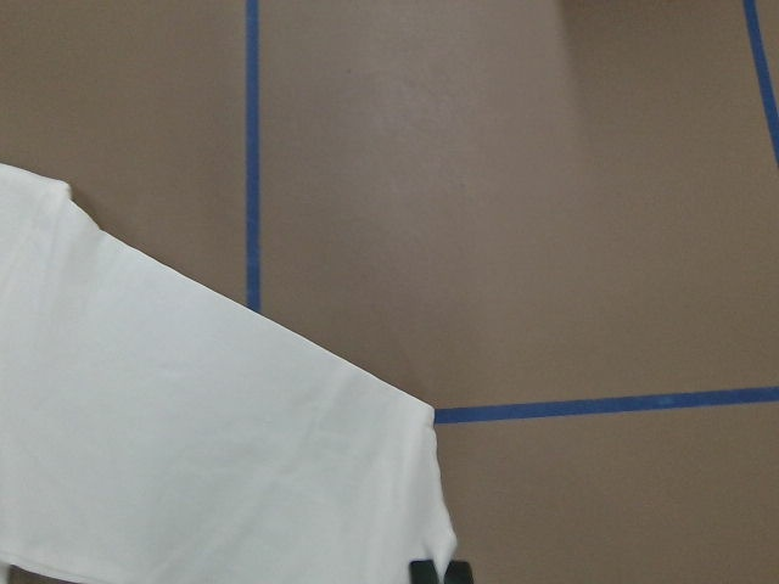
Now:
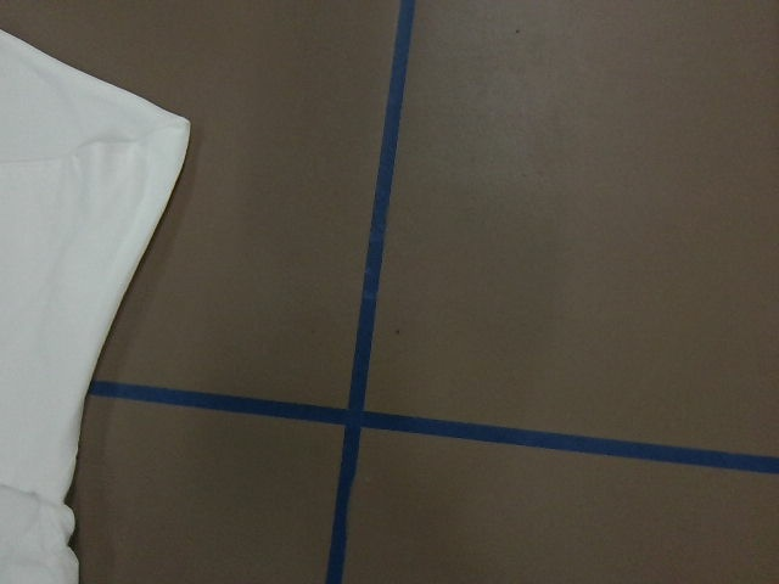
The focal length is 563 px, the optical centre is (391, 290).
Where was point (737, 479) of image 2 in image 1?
[617, 426]
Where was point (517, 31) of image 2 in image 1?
[373, 88]
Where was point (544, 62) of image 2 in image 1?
[399, 110]
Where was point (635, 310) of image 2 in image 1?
[508, 299]
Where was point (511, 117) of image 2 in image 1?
[379, 157]
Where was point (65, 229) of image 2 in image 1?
out of view
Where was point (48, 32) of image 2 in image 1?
out of view
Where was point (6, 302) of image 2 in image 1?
out of view
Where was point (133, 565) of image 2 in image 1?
out of view
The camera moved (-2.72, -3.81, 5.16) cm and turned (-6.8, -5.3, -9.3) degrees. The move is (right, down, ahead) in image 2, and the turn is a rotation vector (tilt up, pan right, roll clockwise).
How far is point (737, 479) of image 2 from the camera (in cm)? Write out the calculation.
Same point in image 1: (617, 426)
Lens distortion: small
Without the rotation = (617, 426) rotated by (6.8, 5.3, 9.3) degrees = (653, 400)
Shift in x = 653 - 737 = -84 px
Pixels from centre = 653 - 391 = 262 px
Depth = (focal length * move right - pixels from centre * move ahead) / shift = (563 * (-2.72) - 262 * 5.16) / (-84) = (-1531.36 - 1351.92) / (-84) = -2883.28 / (-84) = 34.3 cm
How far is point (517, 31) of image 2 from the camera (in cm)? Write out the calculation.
Same point in image 1: (373, 88)
Lens distortion: small
Without the rotation = (373, 88) rotated by (6.8, 5.3, 9.3) degrees = (466, 12)
Shift in x = 466 - 517 = -51 px
Pixels from centre = 466 - 391 = 75 px
Depth = (focal length * move right - pixels from centre * move ahead) / shift = (563 * (-2.72) - 75 * 5.16) / (-51) = (-1531.36 - 387) / (-51) = -1918.36 / (-51) = 37.6 cm
